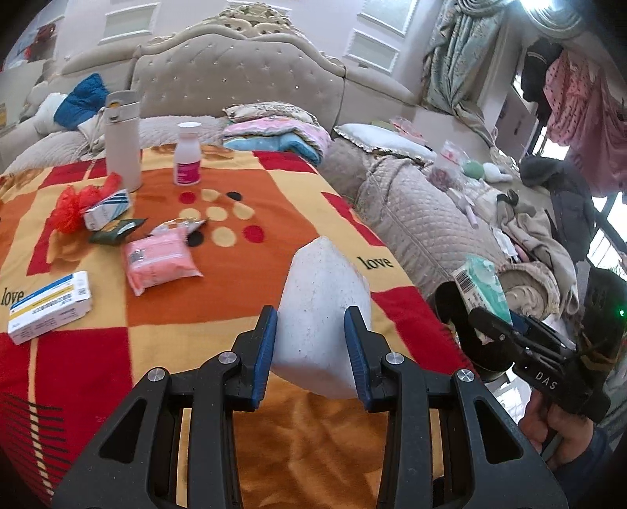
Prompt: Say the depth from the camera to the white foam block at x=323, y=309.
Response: 11.6 centimetres

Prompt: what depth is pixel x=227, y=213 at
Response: 33.3 centimetres

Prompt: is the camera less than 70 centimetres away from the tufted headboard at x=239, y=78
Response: nope

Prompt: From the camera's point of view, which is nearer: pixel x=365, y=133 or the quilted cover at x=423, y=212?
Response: the quilted cover at x=423, y=212

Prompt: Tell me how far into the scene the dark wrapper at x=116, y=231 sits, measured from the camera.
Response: 20.7 centimetres

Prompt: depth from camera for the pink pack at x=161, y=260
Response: 21.0 centimetres

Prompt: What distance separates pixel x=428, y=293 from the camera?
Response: 89.2 centimetres

